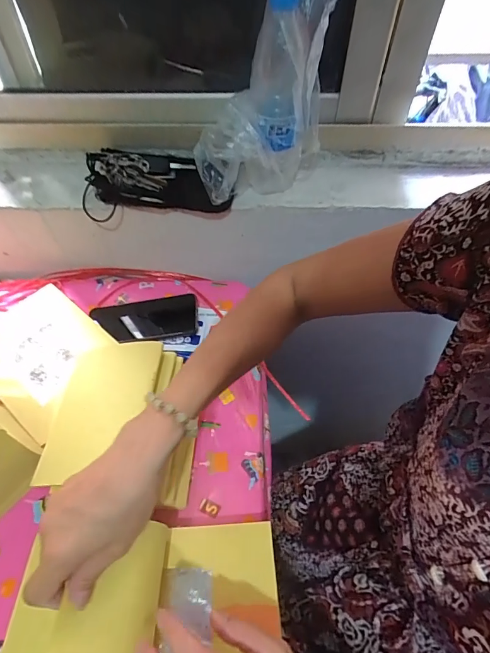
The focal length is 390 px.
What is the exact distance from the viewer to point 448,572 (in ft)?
0.918

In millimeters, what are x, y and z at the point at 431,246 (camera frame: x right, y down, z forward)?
(132, -57, 280)

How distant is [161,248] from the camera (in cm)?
62.5

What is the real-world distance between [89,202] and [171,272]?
0.164m

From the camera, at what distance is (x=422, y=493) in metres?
0.296

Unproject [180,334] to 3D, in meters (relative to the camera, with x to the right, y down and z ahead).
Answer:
(-0.093, 0.012, 0.559)

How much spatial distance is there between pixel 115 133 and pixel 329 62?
318mm

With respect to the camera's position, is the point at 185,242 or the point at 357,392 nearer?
the point at 185,242

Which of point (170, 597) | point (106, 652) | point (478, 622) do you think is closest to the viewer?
point (478, 622)

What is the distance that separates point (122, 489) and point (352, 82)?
0.576 metres

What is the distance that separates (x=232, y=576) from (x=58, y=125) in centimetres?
64.1

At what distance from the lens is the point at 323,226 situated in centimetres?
58.7

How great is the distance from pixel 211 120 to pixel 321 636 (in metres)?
0.694

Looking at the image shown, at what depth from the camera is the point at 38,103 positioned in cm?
56.6

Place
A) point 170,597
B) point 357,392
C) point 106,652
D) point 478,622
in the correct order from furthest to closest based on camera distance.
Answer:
point 357,392 → point 170,597 → point 106,652 → point 478,622

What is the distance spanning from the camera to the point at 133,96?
1.846 feet

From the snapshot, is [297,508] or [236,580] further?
[297,508]

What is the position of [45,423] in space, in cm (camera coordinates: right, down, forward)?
(-25.6, 12.4, 48.8)

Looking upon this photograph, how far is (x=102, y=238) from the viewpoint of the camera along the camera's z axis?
61.0 centimetres

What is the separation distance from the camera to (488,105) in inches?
52.94

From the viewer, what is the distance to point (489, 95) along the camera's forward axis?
1329mm

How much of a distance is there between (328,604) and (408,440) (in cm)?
25.4
